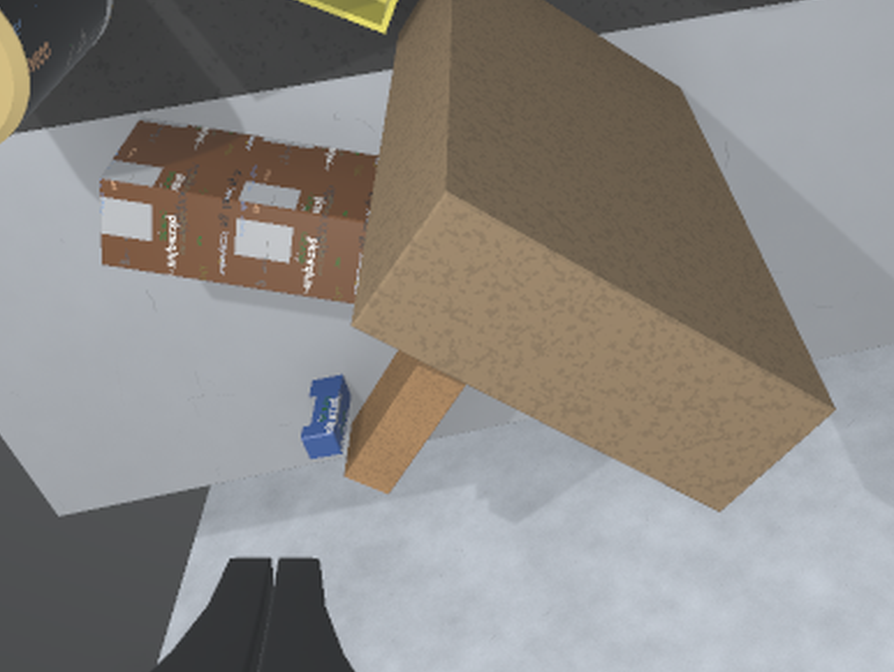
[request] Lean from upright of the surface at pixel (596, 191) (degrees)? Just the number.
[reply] 0
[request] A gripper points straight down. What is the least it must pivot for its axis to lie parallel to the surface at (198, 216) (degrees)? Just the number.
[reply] 90
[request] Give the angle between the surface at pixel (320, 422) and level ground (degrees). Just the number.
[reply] 89
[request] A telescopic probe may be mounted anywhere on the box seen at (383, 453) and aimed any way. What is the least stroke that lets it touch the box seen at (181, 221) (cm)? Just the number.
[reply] 4.6
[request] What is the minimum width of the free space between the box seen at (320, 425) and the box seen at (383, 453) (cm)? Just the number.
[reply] 0.9
